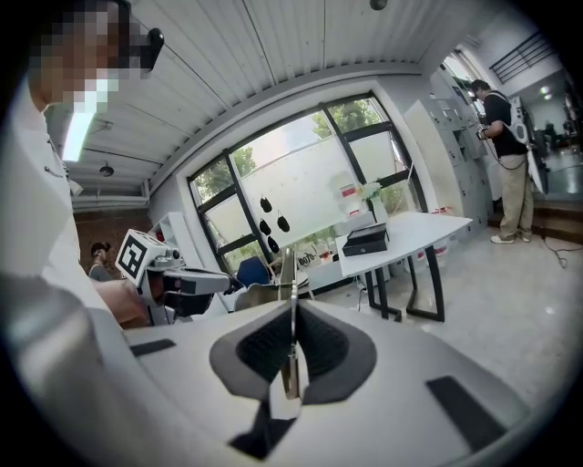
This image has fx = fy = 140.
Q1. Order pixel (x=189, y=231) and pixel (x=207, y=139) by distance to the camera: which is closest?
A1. Going with pixel (x=207, y=139).

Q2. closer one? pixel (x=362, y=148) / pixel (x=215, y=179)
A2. Should be pixel (x=362, y=148).

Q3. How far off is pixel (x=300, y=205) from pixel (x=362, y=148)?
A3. It comes to 1.35 m.

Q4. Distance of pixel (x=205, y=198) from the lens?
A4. Somewhere near 2.25 m.

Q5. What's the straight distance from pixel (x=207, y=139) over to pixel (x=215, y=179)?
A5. That's roughly 0.70 m.

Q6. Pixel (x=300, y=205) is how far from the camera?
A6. Estimated at 2.03 m.

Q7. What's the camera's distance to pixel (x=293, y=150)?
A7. About 1.94 m from the camera.

